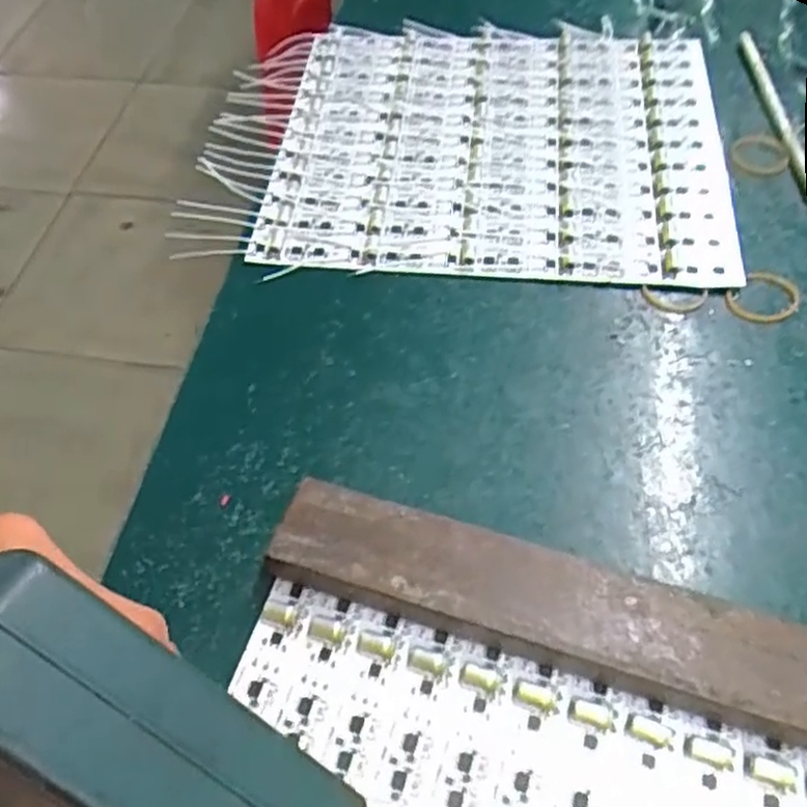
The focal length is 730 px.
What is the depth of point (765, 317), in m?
0.32
